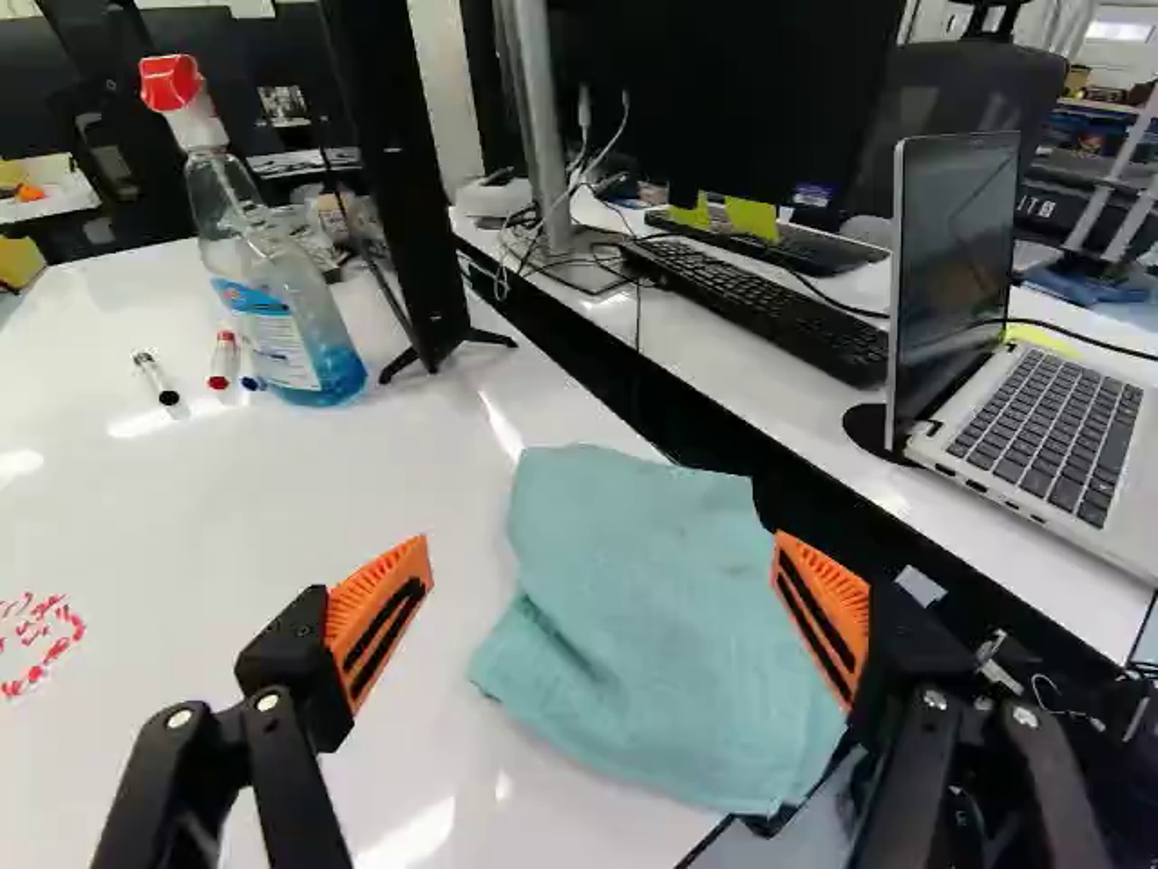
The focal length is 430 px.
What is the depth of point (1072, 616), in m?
0.255
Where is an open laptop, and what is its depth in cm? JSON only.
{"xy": [1041, 424], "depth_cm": 36.6}
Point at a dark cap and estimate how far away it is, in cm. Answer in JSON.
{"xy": [169, 399], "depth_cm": 42.1}
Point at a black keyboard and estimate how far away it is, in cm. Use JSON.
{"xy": [771, 297], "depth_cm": 54.5}
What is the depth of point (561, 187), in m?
0.652
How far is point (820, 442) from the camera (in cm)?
37.7
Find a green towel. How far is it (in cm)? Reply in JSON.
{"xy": [659, 625], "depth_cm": 22.3}
